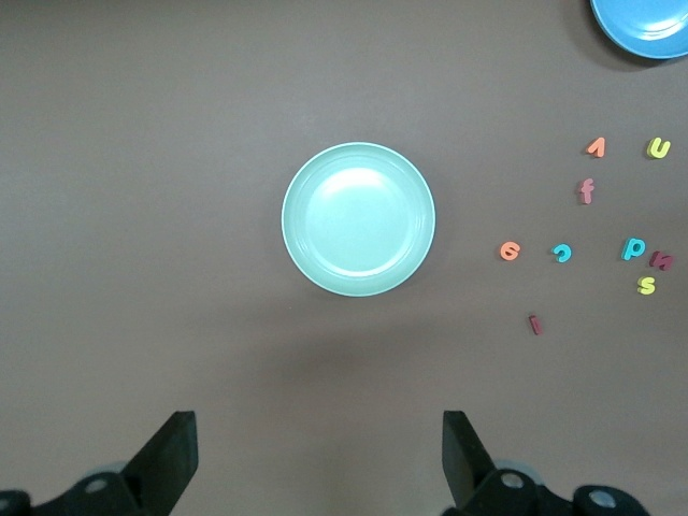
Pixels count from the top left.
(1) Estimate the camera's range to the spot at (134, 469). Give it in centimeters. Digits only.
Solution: 11.5
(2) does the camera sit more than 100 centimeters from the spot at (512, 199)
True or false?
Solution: False
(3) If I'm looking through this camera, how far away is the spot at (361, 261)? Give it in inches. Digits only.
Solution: 22.1
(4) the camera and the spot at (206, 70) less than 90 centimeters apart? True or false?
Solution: True
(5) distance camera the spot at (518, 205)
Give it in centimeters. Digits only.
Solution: 56.3
